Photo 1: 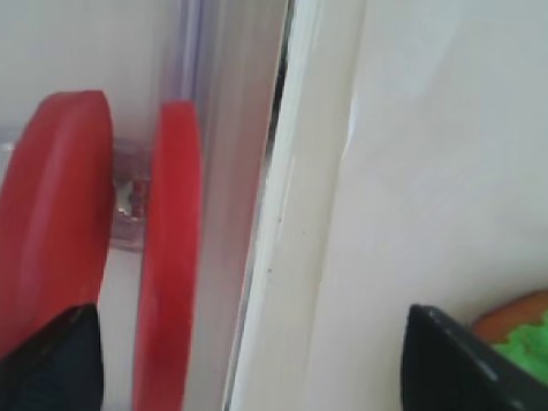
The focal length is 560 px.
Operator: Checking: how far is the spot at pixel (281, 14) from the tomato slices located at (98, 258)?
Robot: I get 9.0 centimeters.
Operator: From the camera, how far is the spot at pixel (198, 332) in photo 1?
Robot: The camera is 21.1 centimeters from the spot at pixel (198, 332) in photo 1.
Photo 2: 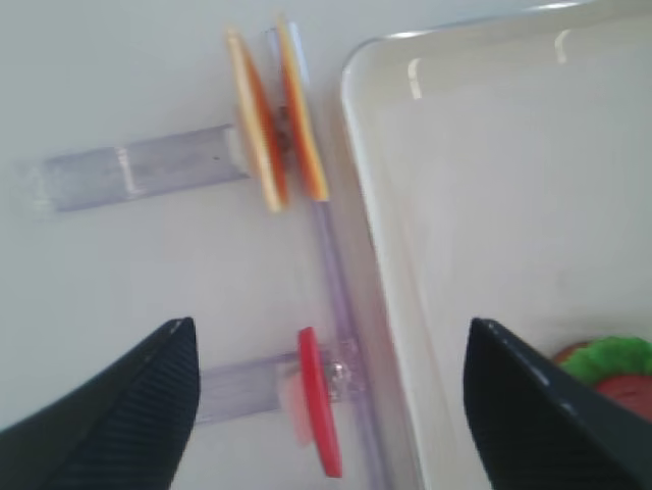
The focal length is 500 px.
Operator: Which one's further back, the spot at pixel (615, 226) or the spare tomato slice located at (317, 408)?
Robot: Looks like the spot at pixel (615, 226).
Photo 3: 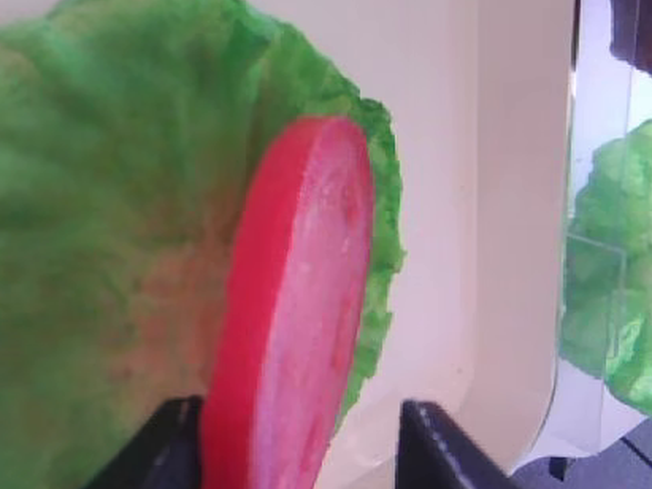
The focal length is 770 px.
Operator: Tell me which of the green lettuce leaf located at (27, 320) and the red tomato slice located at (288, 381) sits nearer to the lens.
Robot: That's the red tomato slice.
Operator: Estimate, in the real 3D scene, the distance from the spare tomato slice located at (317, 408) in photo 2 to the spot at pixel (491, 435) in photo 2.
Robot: I get 15.1 centimeters.
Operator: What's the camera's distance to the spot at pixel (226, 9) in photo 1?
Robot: It's 16.6 centimeters away.
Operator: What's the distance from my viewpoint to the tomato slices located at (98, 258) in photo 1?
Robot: Maybe 16.5 centimeters.
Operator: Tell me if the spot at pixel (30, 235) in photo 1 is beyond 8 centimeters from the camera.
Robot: yes
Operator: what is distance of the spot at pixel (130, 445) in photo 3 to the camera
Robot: Around 9.9 centimeters.
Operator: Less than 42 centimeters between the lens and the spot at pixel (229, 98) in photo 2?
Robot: yes
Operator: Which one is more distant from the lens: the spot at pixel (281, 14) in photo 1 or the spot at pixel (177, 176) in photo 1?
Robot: It's the spot at pixel (281, 14) in photo 1.
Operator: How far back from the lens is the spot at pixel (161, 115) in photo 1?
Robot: 12.9 centimeters.
